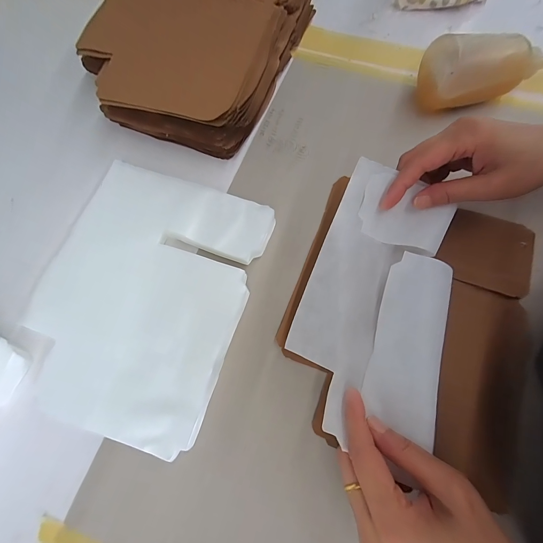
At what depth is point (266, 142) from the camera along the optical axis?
13.41 inches

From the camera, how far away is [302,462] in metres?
0.255

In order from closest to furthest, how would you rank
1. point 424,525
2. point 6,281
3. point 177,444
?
point 424,525
point 177,444
point 6,281

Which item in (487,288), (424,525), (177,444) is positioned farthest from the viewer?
(487,288)

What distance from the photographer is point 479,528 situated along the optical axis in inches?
6.44

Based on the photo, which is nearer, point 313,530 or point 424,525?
point 424,525

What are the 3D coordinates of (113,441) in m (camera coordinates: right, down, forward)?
(-0.124, 0.132, 0.235)

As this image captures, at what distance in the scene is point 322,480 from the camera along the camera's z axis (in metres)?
0.248

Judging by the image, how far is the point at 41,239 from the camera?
1.102 ft

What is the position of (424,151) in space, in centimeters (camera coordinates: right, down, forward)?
(12.4, -9.7, 24.5)

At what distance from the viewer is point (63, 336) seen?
260 millimetres

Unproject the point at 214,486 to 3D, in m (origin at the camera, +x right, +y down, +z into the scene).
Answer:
(-0.047, 0.177, 0.249)

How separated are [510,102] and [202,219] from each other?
14.41 inches

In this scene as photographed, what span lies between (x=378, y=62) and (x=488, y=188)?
9.87 inches

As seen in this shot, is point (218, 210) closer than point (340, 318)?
No

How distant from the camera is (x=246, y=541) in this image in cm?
23.3

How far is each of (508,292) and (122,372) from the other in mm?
343

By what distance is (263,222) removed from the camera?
0.288m

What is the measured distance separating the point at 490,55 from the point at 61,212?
1.609 feet

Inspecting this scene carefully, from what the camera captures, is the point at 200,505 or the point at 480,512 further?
the point at 200,505

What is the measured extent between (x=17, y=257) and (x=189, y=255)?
20.4cm

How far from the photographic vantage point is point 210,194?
30.1cm

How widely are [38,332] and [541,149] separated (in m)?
0.427
